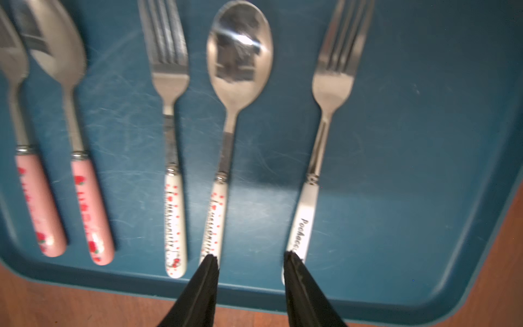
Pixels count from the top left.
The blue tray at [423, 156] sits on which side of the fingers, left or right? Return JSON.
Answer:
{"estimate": "right"}
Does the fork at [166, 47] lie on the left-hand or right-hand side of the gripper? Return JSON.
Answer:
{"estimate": "left"}
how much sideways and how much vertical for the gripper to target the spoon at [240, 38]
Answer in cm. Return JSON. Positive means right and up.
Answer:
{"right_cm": -0.8, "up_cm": 10.0}
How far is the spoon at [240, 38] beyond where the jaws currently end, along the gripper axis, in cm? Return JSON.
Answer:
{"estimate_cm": 6.3}
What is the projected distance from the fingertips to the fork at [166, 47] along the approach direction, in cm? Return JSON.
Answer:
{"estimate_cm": 7.0}
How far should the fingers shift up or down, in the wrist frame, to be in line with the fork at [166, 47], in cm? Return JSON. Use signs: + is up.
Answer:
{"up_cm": 9.6}
